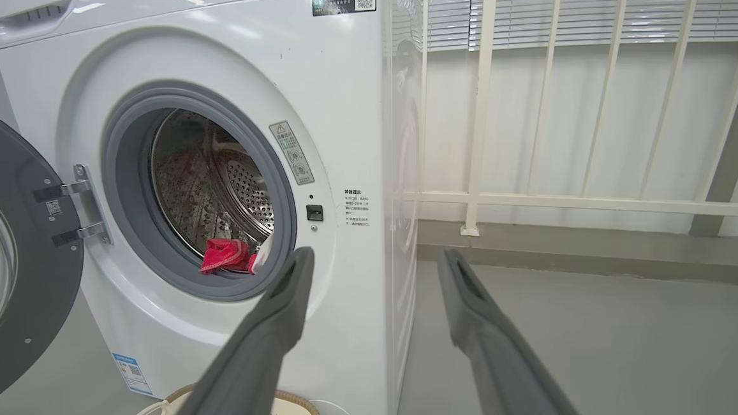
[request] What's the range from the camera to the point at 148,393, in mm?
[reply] 653 mm
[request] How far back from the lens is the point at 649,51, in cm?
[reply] 112.8 cm
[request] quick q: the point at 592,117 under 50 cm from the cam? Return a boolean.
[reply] False
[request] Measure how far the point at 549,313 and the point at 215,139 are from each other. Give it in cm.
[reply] 109.7 cm
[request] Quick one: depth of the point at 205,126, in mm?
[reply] 797 mm
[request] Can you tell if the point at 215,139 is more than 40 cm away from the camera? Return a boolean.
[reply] True
